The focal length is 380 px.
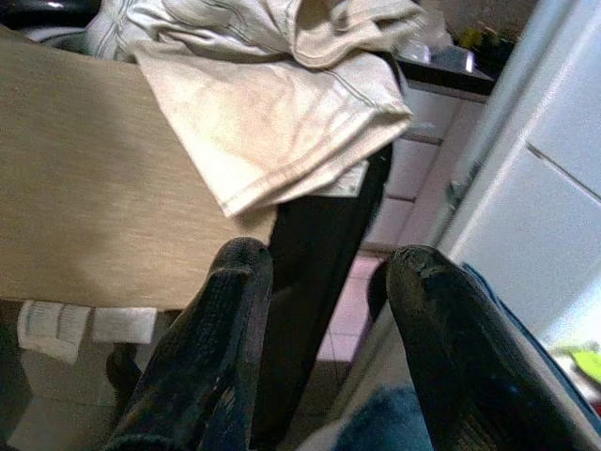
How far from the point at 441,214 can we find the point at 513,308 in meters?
0.123

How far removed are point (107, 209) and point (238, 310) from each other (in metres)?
0.356

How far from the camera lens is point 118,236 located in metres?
0.392

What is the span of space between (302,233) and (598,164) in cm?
26.2

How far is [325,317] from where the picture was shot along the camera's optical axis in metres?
0.533

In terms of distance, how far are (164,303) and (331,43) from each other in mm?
337

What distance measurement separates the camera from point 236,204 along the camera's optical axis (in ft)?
0.994

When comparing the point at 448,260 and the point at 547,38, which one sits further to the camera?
the point at 547,38

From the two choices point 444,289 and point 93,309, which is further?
point 93,309

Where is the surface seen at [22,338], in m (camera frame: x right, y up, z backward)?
(-0.314, -0.134, -0.427)

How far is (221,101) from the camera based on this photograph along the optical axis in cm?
32.5

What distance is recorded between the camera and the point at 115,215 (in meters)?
0.378

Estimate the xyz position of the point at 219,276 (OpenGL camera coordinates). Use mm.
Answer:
(-16, -11, -75)

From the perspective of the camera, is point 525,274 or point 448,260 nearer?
point 448,260

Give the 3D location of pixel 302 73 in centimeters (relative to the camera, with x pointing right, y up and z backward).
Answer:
(0.2, 13.4, -34.9)

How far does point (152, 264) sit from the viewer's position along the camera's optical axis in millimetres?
415

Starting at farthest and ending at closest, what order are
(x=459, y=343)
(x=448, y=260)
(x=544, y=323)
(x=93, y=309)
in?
(x=93, y=309), (x=544, y=323), (x=448, y=260), (x=459, y=343)

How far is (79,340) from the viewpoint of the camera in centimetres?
43.4

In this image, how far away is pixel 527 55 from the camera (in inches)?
12.05

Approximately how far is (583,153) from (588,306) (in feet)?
0.351

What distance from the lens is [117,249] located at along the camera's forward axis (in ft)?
1.315

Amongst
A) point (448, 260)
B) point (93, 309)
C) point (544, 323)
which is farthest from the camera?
point (93, 309)

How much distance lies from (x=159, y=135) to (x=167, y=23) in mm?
101
